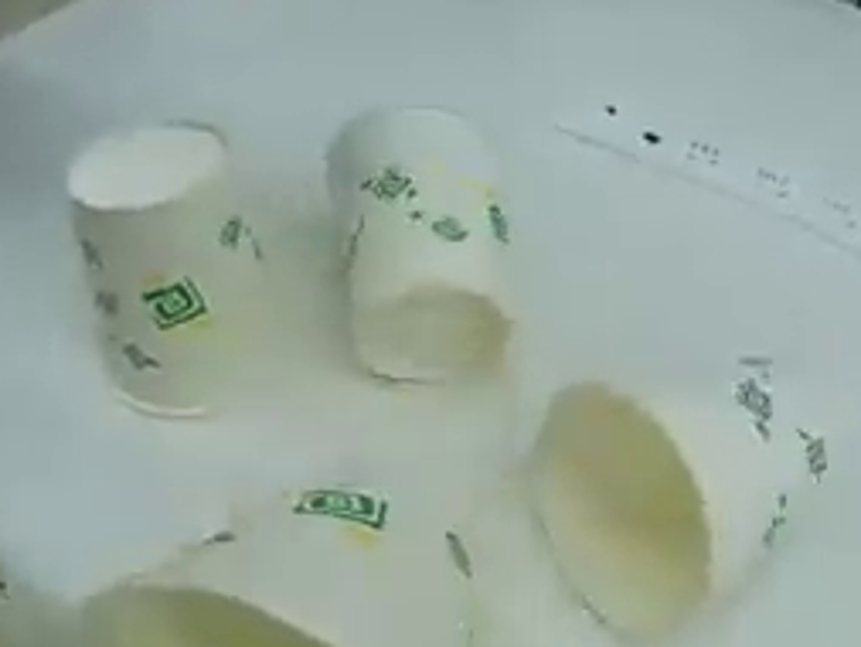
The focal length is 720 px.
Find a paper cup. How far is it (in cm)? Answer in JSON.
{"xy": [413, 178], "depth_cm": 23.5}
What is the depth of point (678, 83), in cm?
45.0
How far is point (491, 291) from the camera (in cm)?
22.8
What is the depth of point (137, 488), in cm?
21.8
